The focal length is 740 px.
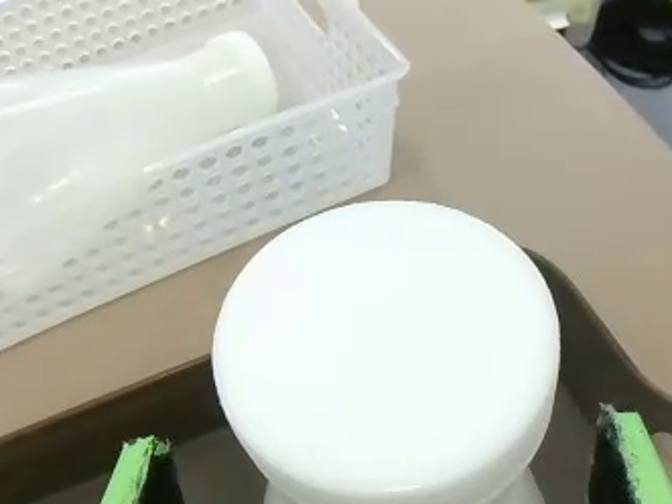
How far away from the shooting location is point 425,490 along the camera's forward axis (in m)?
0.095

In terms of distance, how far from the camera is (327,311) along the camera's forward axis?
0.113m

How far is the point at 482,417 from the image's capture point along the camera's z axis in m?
0.099

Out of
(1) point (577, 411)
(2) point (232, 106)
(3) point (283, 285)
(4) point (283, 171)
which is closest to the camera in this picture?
(3) point (283, 285)

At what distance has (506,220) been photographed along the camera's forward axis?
13.37 inches

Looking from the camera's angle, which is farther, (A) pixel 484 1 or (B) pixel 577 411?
(A) pixel 484 1

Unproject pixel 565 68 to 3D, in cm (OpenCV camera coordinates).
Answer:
(13.4, -10.9, 40.9)

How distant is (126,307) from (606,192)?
9.32 inches

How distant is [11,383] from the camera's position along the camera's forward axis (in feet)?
1.032

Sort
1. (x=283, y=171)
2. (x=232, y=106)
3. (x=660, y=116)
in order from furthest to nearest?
(x=660, y=116) > (x=232, y=106) > (x=283, y=171)

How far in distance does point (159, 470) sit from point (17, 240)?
190 millimetres

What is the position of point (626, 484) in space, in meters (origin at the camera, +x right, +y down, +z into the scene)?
(0.047, 0.037, 0.108)

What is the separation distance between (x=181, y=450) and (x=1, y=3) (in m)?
0.292

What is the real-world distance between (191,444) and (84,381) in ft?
0.216

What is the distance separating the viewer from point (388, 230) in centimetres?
12.1

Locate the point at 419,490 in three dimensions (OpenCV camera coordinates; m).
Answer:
(0.011, 0.032, 0.095)

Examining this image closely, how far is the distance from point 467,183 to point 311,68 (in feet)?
0.399

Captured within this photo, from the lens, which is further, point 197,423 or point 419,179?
point 419,179

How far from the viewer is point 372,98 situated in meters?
0.305

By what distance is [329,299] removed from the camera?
114 millimetres

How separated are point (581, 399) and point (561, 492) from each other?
1.54 inches

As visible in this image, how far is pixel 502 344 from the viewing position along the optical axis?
0.106 m

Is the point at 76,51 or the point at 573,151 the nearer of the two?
the point at 573,151
